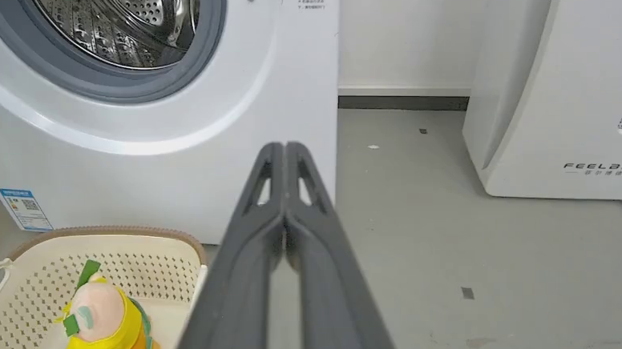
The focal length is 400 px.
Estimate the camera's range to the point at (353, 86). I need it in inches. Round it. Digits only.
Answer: 41
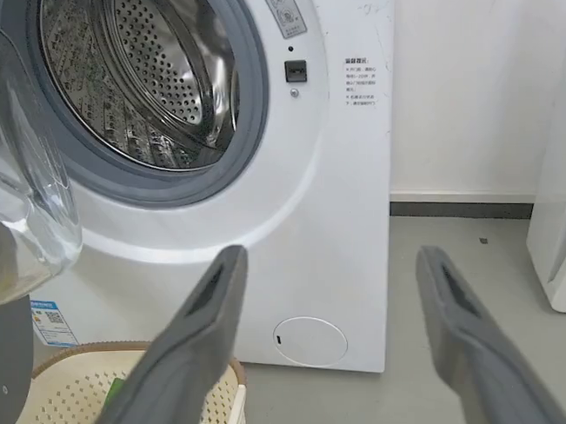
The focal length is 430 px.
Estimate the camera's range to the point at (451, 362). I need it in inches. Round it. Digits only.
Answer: 3
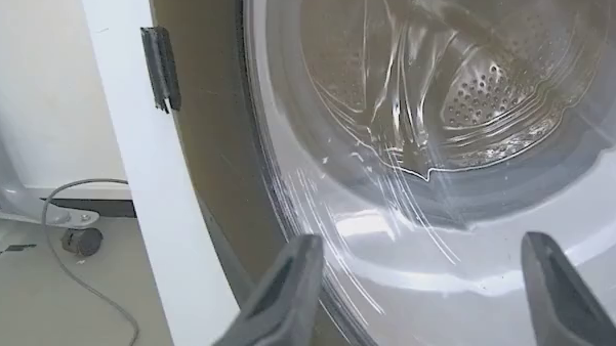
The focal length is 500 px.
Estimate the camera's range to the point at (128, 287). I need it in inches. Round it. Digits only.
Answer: 38
